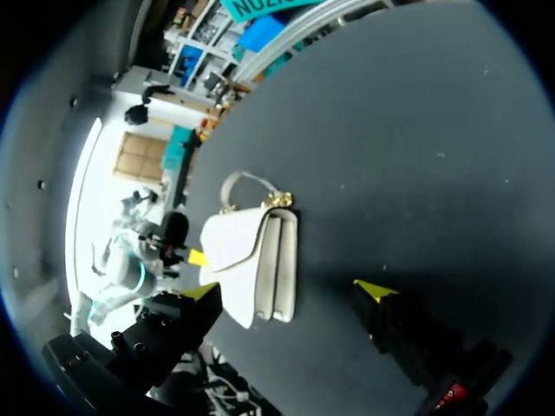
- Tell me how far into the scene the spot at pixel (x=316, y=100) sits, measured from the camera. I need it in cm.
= 22.8
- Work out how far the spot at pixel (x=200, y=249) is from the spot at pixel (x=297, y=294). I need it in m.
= 0.378
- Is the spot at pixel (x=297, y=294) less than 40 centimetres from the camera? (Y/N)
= Y.
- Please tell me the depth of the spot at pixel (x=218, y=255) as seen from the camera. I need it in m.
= 0.235
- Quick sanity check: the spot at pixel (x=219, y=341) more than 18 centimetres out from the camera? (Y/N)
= Y.
